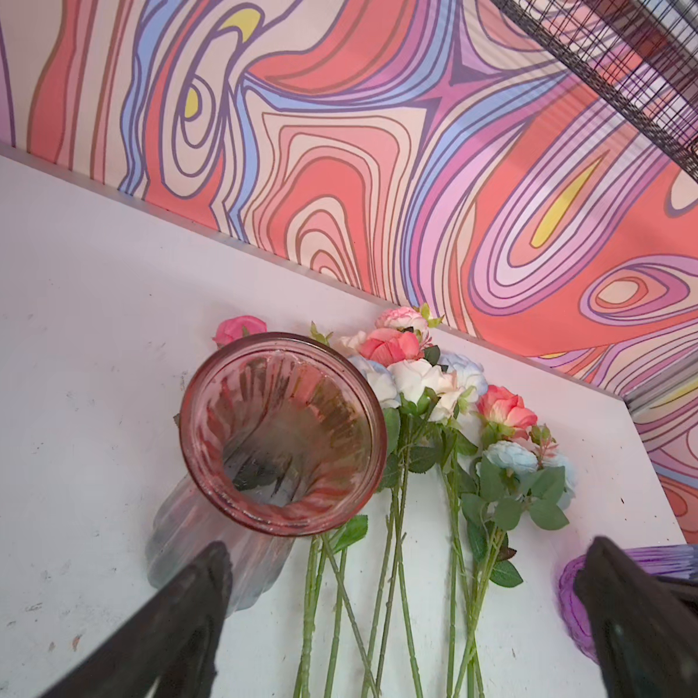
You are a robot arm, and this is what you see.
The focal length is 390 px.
The distance separating the pink vase at pixel (277,435) from the fingertips is 17.5 cm.
